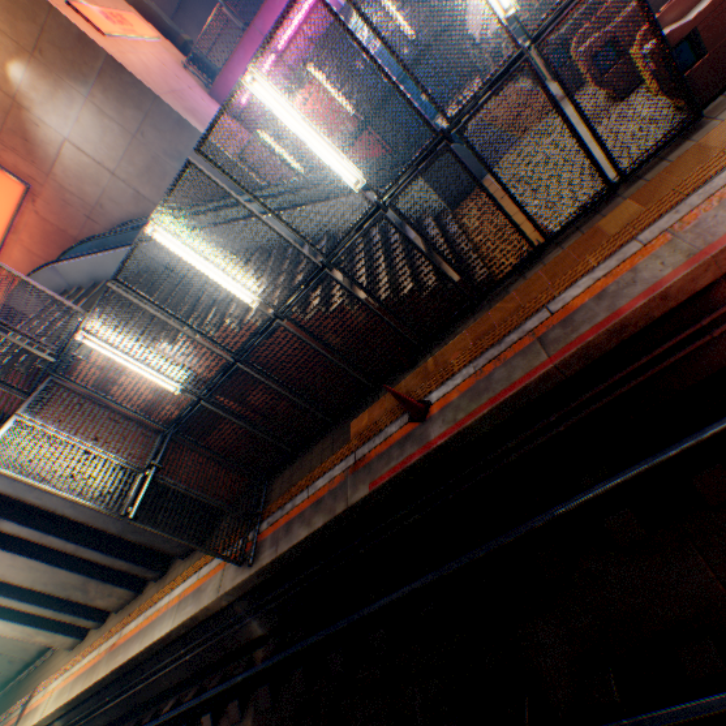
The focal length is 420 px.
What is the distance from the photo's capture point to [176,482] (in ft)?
28.0

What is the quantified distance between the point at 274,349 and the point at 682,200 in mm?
6478

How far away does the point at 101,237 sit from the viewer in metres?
12.6

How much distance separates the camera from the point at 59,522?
10653mm

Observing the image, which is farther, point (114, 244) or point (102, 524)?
point (114, 244)

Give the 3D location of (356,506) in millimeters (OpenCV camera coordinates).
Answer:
(-104, 2417, 7048)

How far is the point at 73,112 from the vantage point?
41.9ft

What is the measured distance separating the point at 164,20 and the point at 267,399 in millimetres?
24718

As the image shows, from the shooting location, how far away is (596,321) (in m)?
5.23

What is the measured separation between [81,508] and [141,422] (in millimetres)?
3063

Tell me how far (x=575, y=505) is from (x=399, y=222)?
7.87m

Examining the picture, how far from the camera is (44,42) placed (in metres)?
11.8

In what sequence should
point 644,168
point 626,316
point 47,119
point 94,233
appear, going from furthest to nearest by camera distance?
point 94,233 → point 47,119 → point 644,168 → point 626,316

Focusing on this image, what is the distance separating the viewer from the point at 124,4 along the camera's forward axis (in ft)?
51.9

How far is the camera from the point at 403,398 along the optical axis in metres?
6.71

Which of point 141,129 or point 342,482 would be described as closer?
point 342,482

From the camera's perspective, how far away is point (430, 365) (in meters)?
7.46

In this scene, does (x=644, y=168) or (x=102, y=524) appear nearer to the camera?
(x=644, y=168)

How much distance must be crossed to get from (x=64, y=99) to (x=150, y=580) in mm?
14507

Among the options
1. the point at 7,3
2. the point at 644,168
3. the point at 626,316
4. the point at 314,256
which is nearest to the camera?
the point at 626,316

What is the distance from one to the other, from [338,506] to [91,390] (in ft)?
17.3

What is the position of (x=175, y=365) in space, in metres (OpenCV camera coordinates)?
(-3.65, 0.05, 8.19)

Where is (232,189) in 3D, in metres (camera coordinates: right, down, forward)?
(-4.42, -5.89, 14.20)
